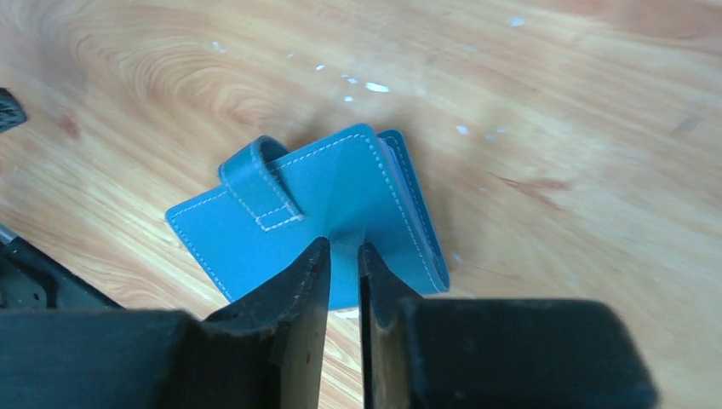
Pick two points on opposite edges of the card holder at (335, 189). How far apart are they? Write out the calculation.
Real span ≈ 11.2 cm
Edge pixels: (183, 241), (424, 202)
Span in pixels = √((424 - 183)² + (241 - 202)²) = 244 px
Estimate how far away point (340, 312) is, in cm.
19.0
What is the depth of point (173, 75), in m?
0.18
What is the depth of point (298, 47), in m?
0.15
